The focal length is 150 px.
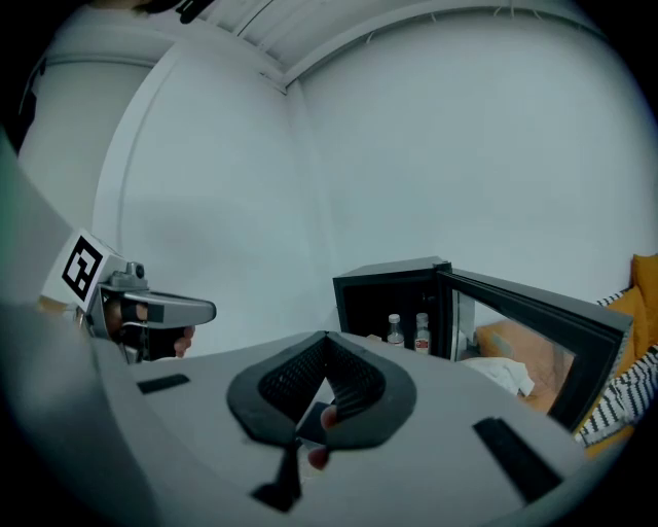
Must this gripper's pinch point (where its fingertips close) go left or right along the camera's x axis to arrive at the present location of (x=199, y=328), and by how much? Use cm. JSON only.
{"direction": "left", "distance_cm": 46.5}

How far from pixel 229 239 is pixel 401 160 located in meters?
0.91

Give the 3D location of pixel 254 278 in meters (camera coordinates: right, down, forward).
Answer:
(-0.343, 0.093, 0.674)

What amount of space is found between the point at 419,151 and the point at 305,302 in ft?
3.40

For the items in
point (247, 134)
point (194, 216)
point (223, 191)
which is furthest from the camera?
point (247, 134)

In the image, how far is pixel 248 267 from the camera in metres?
0.66

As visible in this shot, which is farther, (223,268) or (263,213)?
(263,213)

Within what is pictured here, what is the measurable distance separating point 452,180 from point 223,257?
1.07 metres

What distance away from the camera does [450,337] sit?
1.047ft

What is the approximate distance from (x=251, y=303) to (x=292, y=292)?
0.25m

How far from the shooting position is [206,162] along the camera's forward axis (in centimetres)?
51.6

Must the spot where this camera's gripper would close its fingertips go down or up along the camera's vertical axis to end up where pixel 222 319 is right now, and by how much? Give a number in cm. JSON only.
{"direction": "down", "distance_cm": 19.0}

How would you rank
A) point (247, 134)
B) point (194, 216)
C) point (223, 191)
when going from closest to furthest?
point (194, 216) < point (223, 191) < point (247, 134)

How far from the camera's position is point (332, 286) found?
92.1cm

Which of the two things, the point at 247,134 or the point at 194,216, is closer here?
the point at 194,216

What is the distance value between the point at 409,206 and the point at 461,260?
0.36 meters

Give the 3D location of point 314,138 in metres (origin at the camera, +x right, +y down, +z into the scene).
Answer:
(-0.105, -0.858, 0.949)

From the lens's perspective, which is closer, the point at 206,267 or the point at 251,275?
the point at 206,267

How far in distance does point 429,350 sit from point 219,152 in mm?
1214

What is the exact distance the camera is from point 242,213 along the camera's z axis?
66.0 cm

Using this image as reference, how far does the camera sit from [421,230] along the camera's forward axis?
0.68 m

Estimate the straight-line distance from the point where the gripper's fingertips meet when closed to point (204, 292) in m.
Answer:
0.60

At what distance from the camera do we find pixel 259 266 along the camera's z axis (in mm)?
707

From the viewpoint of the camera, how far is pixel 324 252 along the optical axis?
0.94m

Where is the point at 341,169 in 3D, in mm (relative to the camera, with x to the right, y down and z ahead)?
(80, -540, 866)

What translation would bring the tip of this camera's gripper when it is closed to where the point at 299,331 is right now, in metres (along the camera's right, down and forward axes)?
(-0.159, 0.368, 0.726)

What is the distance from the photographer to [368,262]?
33.13 inches
